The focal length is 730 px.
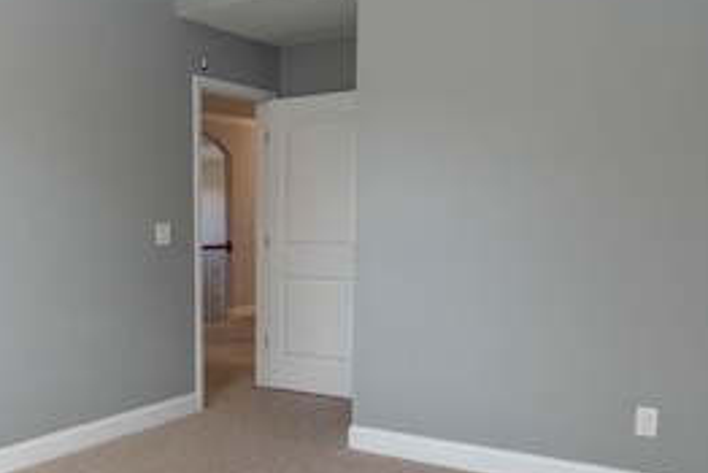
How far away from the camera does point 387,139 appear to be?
392 centimetres

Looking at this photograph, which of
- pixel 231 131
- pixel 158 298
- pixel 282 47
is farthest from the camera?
pixel 231 131

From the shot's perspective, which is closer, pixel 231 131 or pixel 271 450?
pixel 271 450

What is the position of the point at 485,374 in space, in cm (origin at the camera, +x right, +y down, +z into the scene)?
(59, 68, 372)

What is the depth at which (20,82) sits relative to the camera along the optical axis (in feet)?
11.1

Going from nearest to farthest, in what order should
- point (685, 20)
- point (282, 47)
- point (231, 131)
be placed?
point (685, 20)
point (282, 47)
point (231, 131)

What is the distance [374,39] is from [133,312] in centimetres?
197

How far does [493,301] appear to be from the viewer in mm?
3701

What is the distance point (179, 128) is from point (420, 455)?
7.73 feet

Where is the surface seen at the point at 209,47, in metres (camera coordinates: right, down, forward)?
(-0.96, -1.21, 4.75)

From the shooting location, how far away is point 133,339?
408 cm

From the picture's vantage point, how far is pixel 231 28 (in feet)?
15.9

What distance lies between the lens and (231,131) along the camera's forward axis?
28.6ft

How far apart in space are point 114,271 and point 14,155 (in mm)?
907

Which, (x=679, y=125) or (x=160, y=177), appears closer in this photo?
(x=679, y=125)

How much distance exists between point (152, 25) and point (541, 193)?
234cm

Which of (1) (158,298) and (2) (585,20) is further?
(1) (158,298)

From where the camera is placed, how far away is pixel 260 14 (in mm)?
4563

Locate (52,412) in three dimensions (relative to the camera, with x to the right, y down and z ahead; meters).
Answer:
(-1.57, 0.91, 3.51)

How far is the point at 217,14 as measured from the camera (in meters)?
4.49

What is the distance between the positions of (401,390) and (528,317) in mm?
736

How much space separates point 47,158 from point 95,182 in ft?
1.17

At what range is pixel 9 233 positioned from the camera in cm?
330
